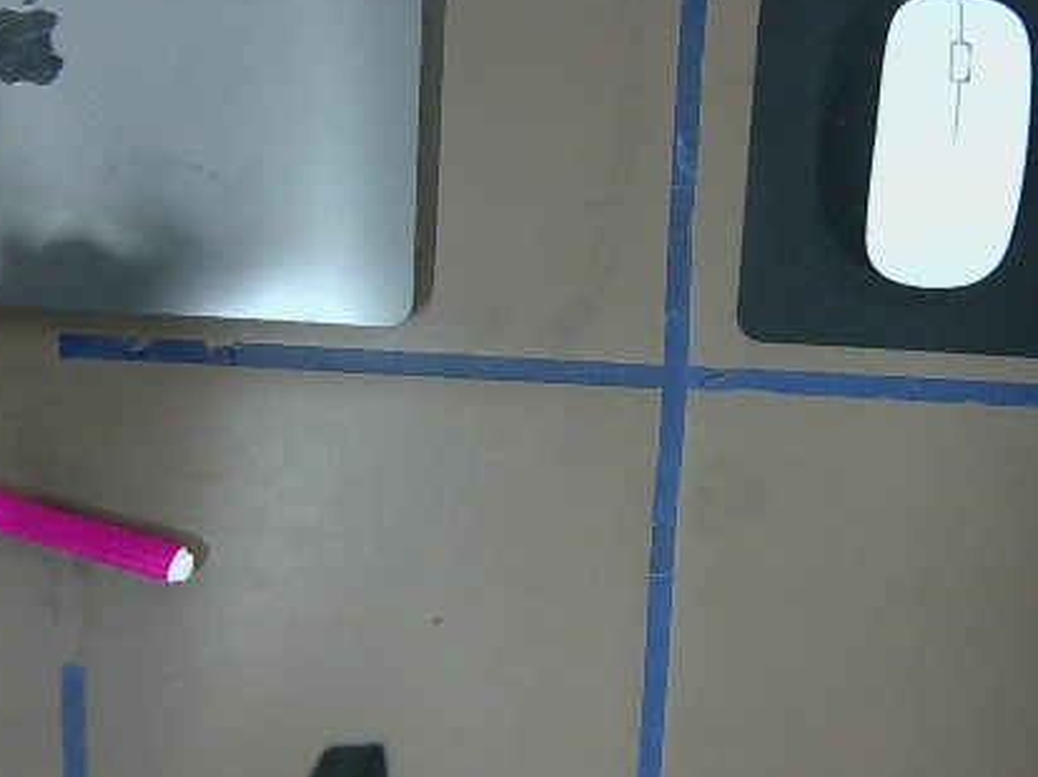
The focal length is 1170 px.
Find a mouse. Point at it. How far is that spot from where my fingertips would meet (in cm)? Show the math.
Where the fingertips would meet: at (735, 765), depth ≈ 16.0 cm
Mouse: at (959, 56), depth ≈ 44.0 cm
Ahead = object depth - fingertip depth = 44.0 - 16.0 = 28.0 cm
Right of the fingertips ≈ 10.5 cm
Down from the fingertips ≈ -16.7 cm
Total distance = sqrt(ahead^2 + right^2 + down^2) = sqrt(28.0^2 + 10.5^2 + (-16.7)^2) = 34.3 cm
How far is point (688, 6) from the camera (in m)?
0.455
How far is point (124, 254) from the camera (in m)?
0.458
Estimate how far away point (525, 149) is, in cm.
46.2
